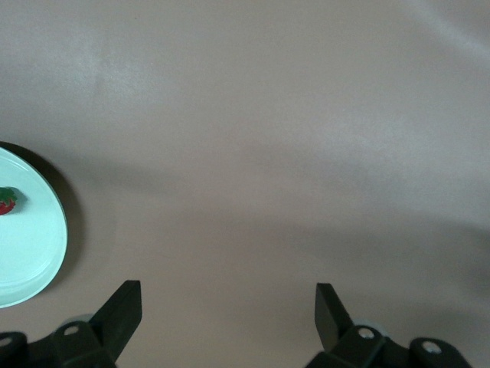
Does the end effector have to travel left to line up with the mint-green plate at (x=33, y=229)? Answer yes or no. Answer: yes
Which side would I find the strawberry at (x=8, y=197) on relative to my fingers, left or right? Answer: Left, I think.
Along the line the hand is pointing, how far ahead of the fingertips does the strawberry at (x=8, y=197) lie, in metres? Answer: 0.163 m along the approach axis.
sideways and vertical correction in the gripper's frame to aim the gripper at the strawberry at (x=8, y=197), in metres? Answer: You'd move 0.254 m to the left and 0.037 m up.
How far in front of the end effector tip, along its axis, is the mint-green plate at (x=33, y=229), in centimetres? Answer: 18.1 cm or so.
